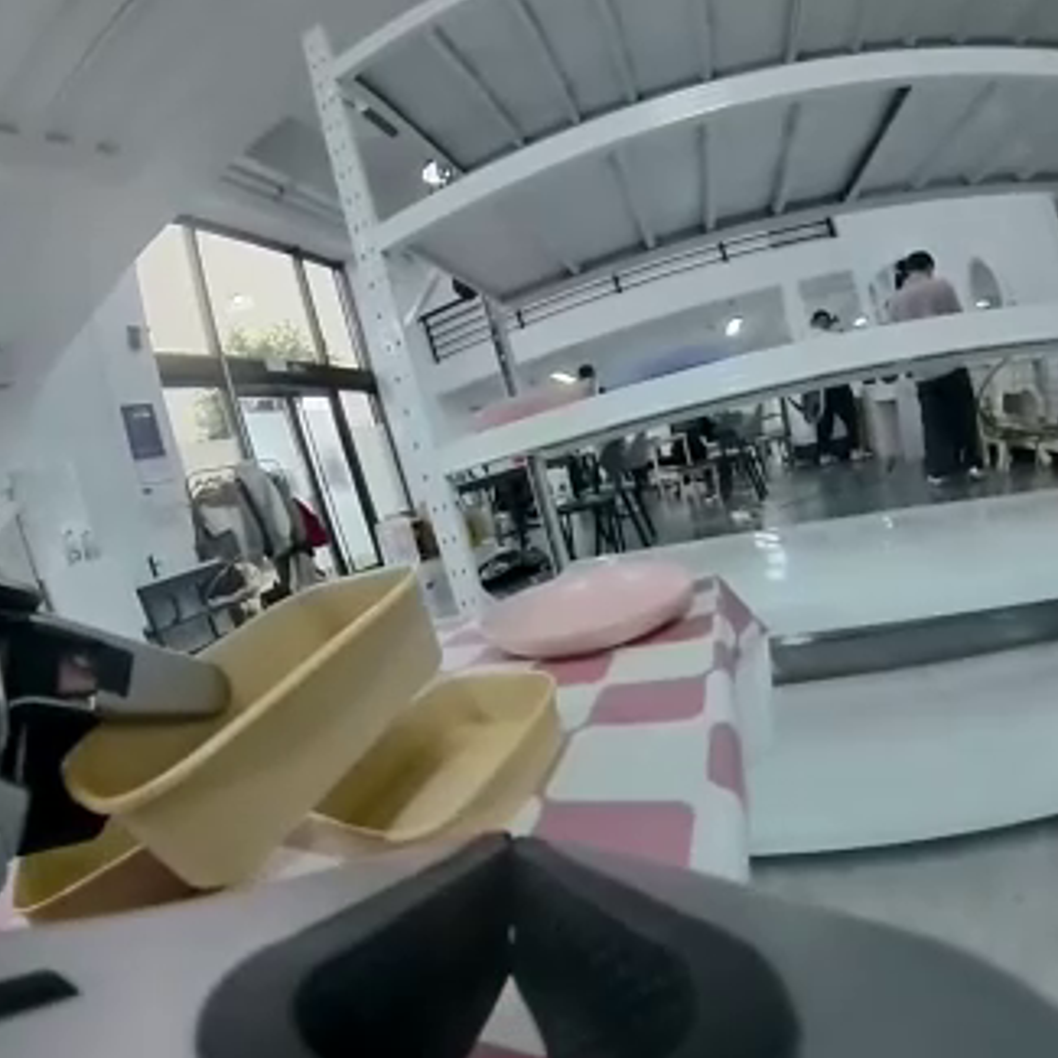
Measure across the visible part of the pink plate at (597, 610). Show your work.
Real size: about 23.5 cm
Edges: (487, 639), (696, 579)
Size in pixels = sqrt((696 - 487)^2 + (639 - 579)^2) = 217 px
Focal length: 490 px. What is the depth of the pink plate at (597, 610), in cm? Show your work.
Distance = focal length * real size / size in pixels = 490 * 23.5 / 217 = 53.1 cm
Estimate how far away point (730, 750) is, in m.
0.272
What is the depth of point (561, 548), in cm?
141.7
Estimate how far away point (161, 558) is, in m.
3.112
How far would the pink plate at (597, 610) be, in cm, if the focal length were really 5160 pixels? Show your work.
Distance = focal length * real size / size in pixels = 5160 * 23.5 / 217 = 558.8 cm
